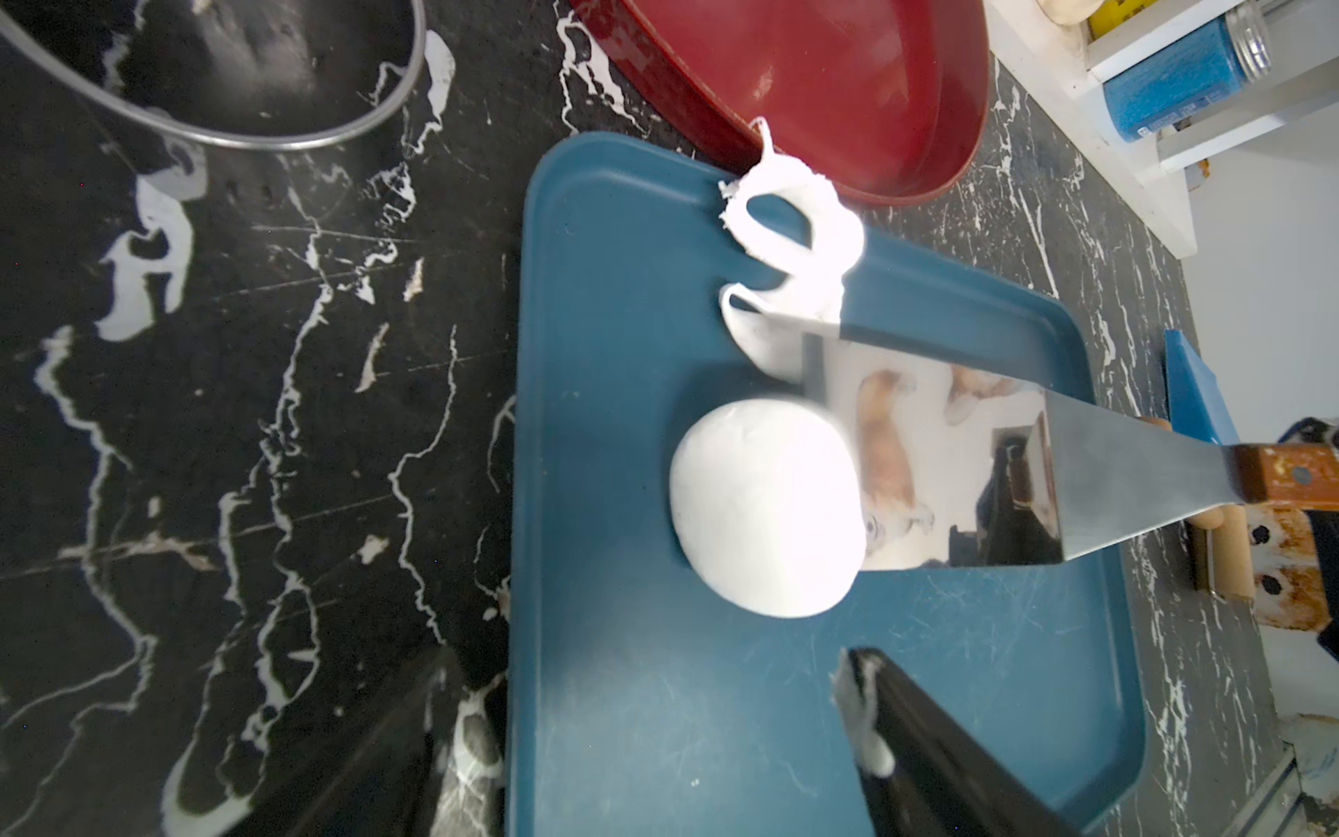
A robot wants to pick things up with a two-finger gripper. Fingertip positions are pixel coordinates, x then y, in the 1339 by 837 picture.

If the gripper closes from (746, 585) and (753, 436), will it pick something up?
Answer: No

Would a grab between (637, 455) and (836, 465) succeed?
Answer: No

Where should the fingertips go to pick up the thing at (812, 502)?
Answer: [[747, 384], [753, 644]]

